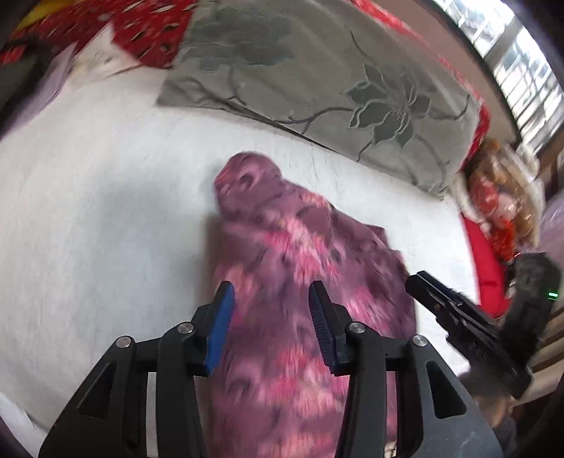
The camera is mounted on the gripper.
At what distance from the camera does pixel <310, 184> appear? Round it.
28cm
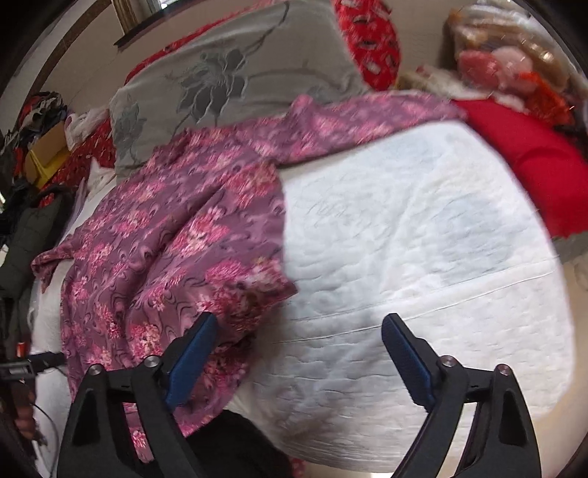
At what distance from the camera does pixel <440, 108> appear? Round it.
27cm
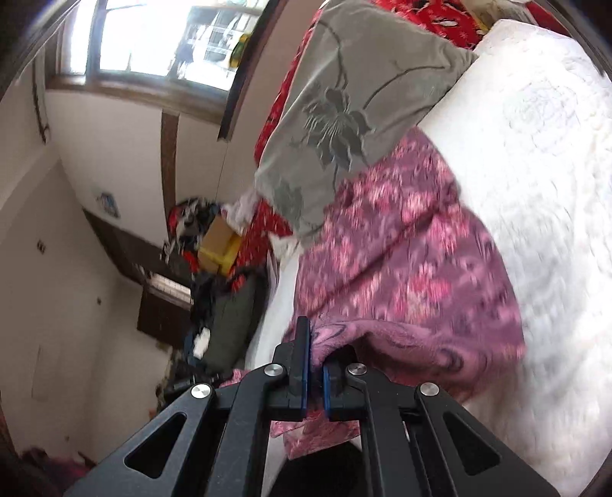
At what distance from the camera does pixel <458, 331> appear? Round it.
14cm
